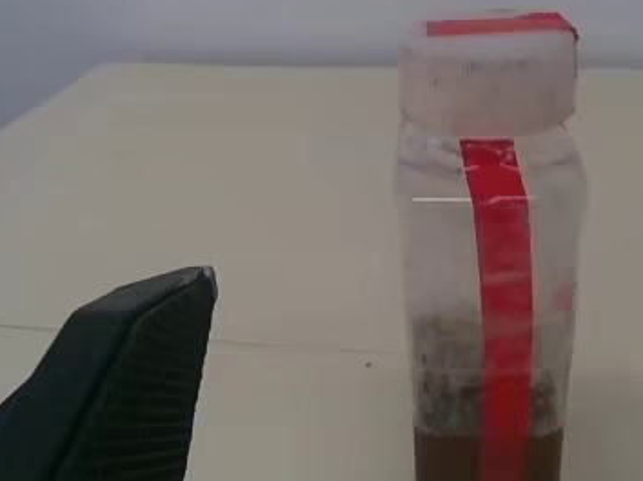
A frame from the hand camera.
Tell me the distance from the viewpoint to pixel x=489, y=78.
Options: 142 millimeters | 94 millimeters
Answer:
142 millimeters
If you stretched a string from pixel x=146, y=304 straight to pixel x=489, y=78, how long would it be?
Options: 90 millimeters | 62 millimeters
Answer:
90 millimeters
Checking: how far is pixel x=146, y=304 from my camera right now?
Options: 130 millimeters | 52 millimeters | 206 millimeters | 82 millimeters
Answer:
82 millimeters
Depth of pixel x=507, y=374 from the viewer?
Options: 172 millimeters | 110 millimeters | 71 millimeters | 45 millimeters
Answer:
172 millimeters
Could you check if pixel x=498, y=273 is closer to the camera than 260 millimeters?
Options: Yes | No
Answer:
Yes
